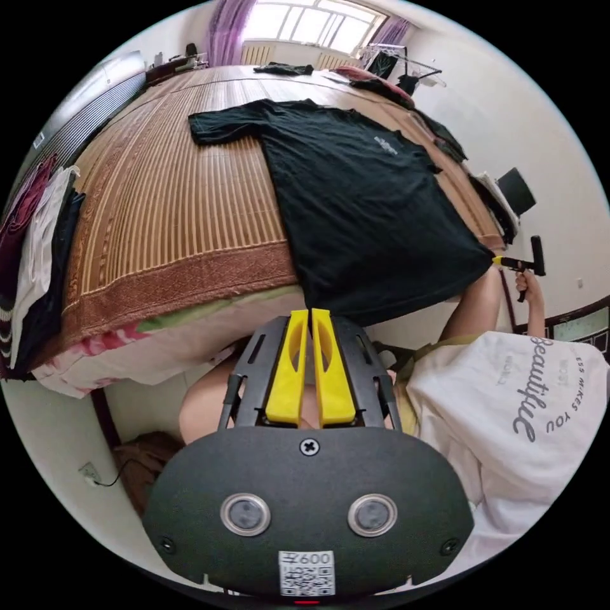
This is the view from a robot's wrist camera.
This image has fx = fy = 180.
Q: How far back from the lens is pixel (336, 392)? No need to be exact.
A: about 7 cm
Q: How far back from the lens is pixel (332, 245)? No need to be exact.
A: about 30 cm
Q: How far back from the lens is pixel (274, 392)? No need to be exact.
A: about 7 cm
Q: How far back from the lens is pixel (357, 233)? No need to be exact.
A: about 32 cm
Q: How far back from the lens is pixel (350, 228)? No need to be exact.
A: about 31 cm
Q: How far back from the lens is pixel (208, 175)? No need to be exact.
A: about 25 cm
